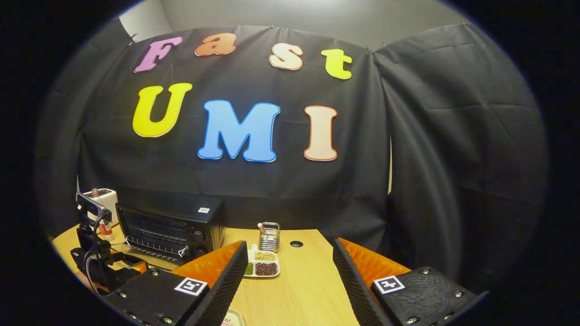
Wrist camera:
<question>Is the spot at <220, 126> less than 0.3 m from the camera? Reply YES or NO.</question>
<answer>NO.</answer>
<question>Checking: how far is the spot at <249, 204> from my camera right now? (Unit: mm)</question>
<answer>672 mm.</answer>
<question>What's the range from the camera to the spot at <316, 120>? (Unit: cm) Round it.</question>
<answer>77 cm.</answer>
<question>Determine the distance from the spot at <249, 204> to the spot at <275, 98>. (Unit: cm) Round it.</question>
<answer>54 cm.</answer>
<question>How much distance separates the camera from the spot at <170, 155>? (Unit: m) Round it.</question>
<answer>0.59 m.</answer>
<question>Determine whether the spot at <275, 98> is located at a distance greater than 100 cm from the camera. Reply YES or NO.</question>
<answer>NO.</answer>
